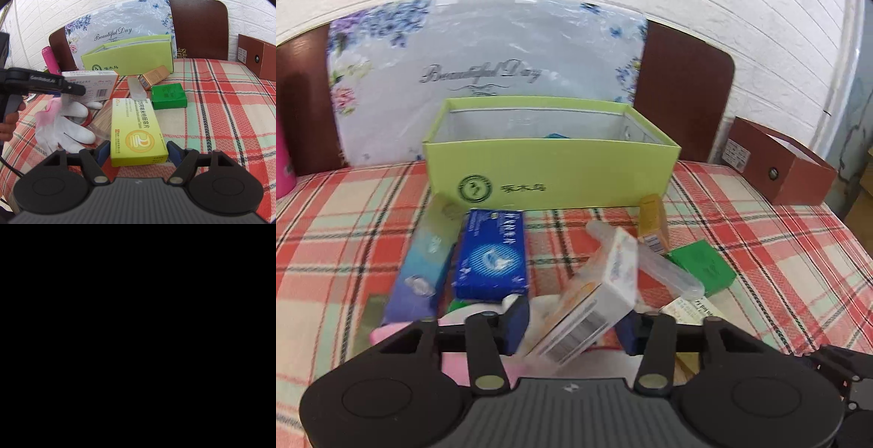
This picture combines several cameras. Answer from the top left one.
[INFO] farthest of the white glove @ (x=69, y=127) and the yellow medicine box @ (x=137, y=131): The white glove.
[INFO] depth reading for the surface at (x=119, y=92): 300mm.
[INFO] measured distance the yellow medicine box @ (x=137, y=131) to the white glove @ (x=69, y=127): 111mm.
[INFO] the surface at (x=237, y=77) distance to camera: 267mm.
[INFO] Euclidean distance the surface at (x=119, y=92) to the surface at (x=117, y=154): 207mm.
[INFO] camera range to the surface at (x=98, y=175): 60mm.
